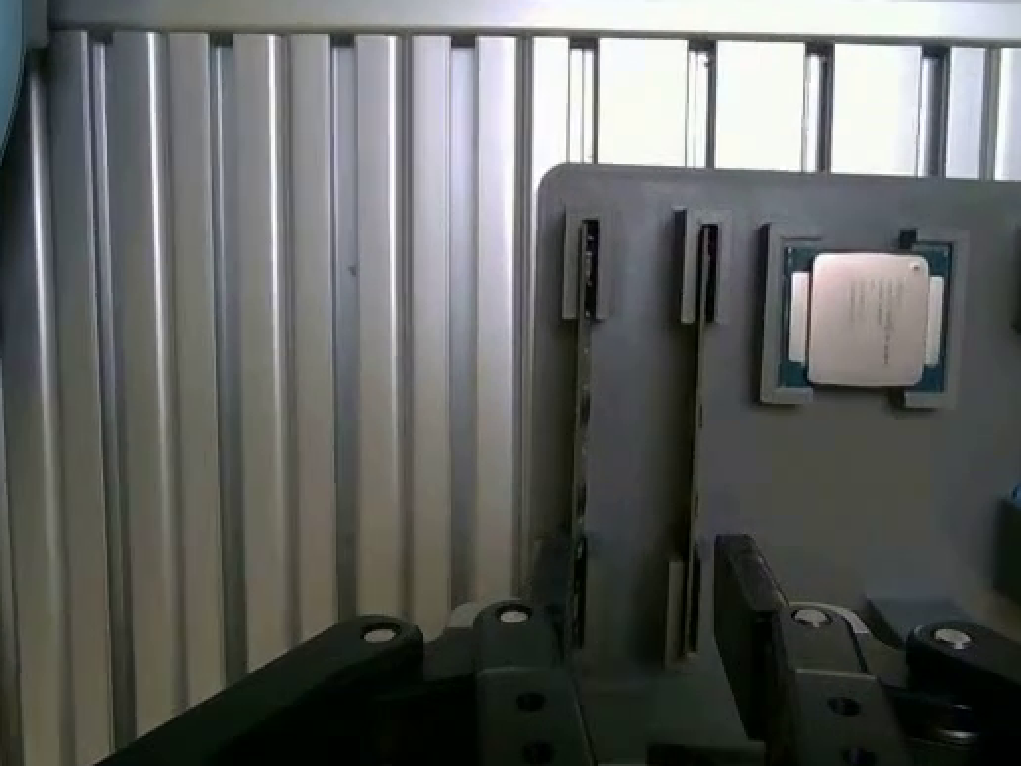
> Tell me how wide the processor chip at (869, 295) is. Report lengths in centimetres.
3.7 centimetres
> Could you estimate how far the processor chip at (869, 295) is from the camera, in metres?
0.245 metres
